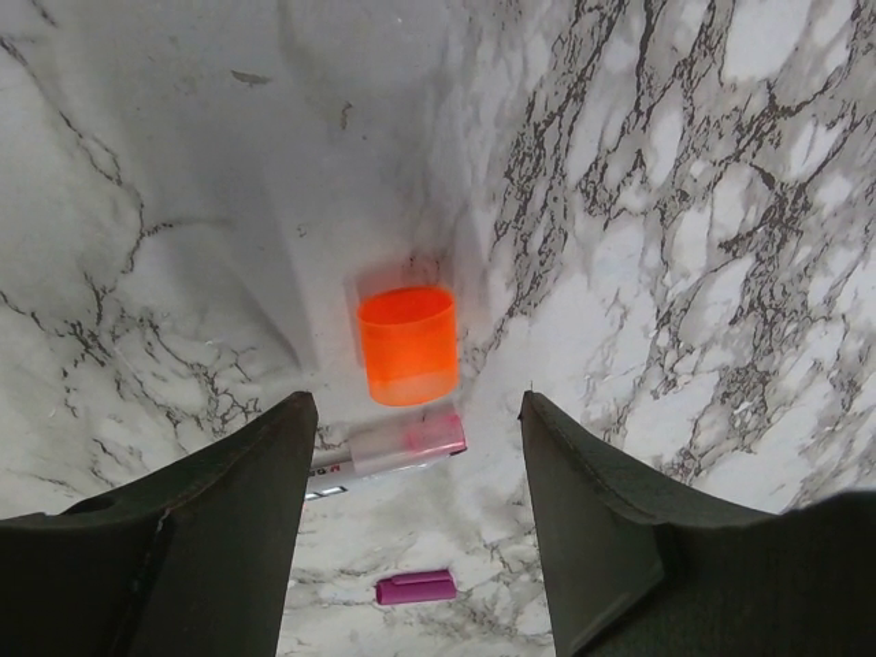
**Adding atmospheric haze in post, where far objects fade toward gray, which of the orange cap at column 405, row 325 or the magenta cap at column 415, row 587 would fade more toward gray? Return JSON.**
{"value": "the magenta cap"}

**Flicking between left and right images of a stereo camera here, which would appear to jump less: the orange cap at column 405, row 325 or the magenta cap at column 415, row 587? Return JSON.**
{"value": "the magenta cap"}

